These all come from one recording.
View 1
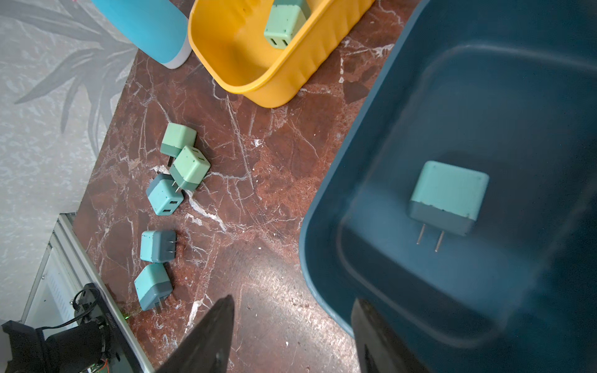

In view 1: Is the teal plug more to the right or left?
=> right
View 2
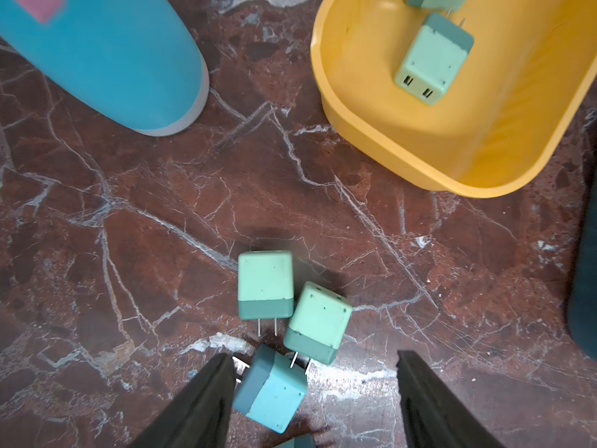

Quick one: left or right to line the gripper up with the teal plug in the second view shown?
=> right
